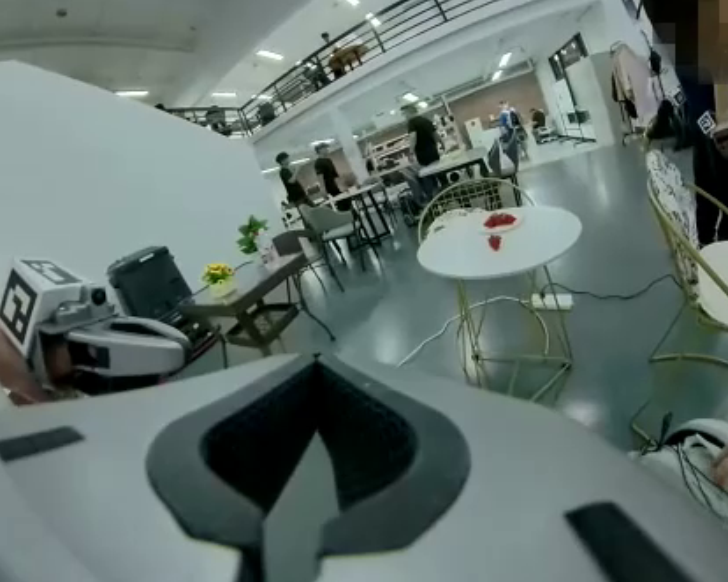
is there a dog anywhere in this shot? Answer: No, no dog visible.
Any idea how far the strawberry at pixel x=495, y=241 is from pixel x=421, y=190, in metres? Roughly is fine. Answer: The distance is about 2.0 m.
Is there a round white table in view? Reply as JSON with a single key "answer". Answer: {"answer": "yes"}
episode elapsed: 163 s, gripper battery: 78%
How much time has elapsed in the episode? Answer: The episode has been running for 163 s.
What distance separates the strawberry at pixel x=495, y=241 from the camera, in metres? Roughly is fine. Answer: Somewhere near 0.7 m.
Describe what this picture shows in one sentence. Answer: A wide-angle view from a gripper in a large indoor space, with a round white table holding red items on a plate, a wooden table with flowers, a second gripper device at left, and people standing around tables in the background.
